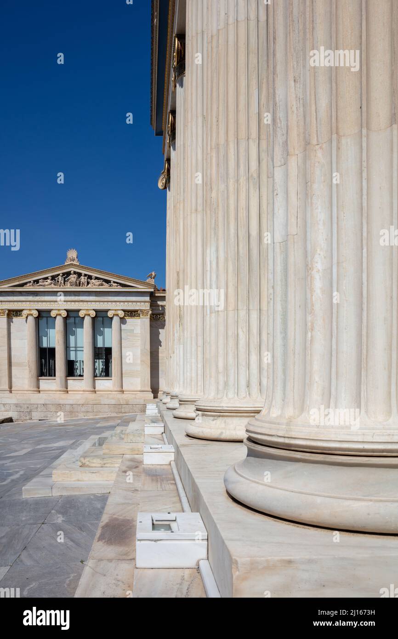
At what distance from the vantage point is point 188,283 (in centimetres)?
2269

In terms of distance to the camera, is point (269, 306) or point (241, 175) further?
point (241, 175)

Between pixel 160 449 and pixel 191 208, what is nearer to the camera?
pixel 160 449

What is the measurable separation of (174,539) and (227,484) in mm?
1130

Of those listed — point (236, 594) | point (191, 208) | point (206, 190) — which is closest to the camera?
point (236, 594)

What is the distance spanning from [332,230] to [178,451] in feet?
29.7

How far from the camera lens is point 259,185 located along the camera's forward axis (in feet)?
44.2

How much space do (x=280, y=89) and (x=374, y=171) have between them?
2094 mm

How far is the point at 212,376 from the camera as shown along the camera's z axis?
14.5 m

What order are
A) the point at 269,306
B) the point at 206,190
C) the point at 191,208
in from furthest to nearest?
1. the point at 191,208
2. the point at 206,190
3. the point at 269,306

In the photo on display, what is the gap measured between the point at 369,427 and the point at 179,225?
25566 mm

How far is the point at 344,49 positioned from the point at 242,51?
744 cm

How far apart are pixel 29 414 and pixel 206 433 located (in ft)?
208

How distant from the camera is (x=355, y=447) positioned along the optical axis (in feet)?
20.9

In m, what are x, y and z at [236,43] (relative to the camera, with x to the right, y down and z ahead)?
(0.97, -7.17, 13.59)

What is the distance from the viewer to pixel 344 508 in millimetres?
6168

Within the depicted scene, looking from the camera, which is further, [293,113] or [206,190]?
[206,190]

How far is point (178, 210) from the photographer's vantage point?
31.0 metres

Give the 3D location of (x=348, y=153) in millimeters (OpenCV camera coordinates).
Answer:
(1944, -2159, 6816)

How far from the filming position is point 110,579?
27.2 ft

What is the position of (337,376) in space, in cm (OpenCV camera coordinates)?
(179, 73, 677)

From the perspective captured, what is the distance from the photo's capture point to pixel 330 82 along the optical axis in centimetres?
698

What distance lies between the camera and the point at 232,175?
1375 centimetres
